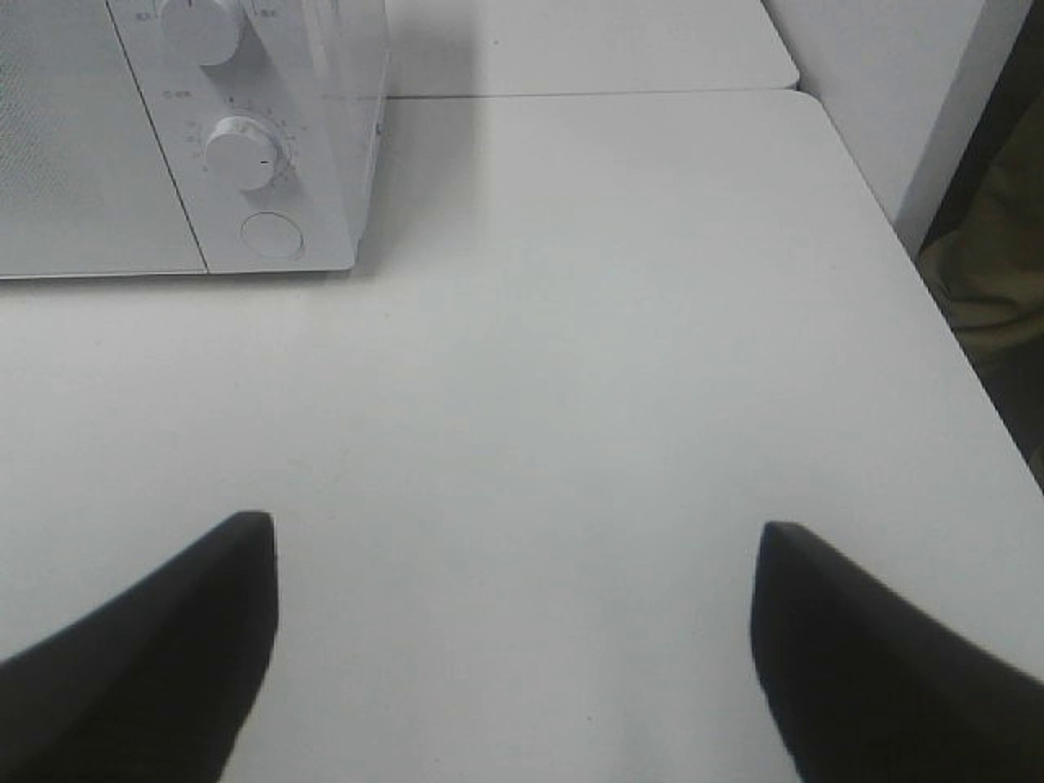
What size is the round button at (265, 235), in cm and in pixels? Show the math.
Real size ≈ 3.5 cm
Edge pixels: (242, 235), (300, 235)
Size in the image = 300 - 242 = 58 px
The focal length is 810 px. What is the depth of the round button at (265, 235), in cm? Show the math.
Depth = focal length × real size / size in the image = 810 × 3.5 / 58 = 48.9 cm
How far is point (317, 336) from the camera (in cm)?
50.0
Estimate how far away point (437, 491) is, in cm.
42.2
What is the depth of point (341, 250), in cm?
51.0
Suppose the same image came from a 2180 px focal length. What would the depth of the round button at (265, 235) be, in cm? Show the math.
Depth = focal length × real size / size in the image = 2180 × 3.5 / 58 = 131.6 cm
